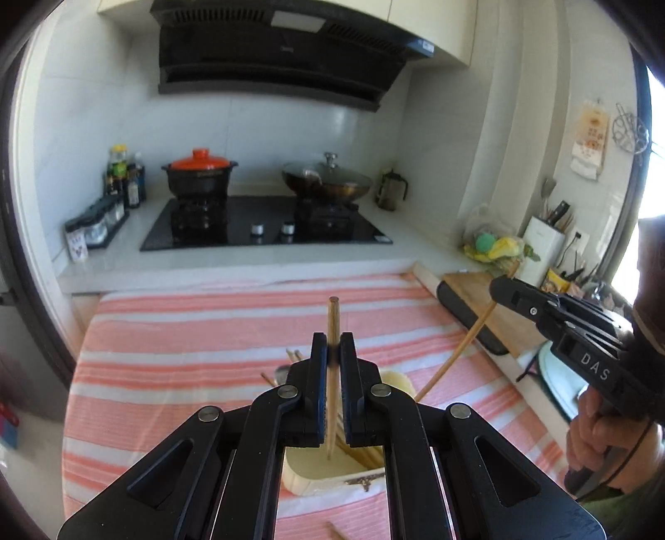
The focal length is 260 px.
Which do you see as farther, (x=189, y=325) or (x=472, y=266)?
(x=472, y=266)

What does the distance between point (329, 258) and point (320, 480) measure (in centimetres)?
53.3

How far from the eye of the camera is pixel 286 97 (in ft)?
2.782

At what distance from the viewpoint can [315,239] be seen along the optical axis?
2.404ft

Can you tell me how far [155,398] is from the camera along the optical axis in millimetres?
300

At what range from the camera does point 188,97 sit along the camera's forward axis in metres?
0.699

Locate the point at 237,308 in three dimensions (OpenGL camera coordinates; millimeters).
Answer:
(-197, -71, -518)

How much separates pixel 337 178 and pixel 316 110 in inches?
17.16

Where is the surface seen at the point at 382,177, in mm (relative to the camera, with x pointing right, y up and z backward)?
(250, 463, -1146)

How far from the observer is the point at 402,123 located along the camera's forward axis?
105.0 centimetres

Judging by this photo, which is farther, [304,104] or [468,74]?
[304,104]

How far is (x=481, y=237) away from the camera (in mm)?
785

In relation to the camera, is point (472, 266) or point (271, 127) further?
point (271, 127)

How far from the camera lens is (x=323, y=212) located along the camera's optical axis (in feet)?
2.715

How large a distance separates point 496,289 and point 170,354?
48.0cm

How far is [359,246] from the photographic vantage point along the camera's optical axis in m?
0.758

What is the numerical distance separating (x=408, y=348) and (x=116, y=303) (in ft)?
2.175
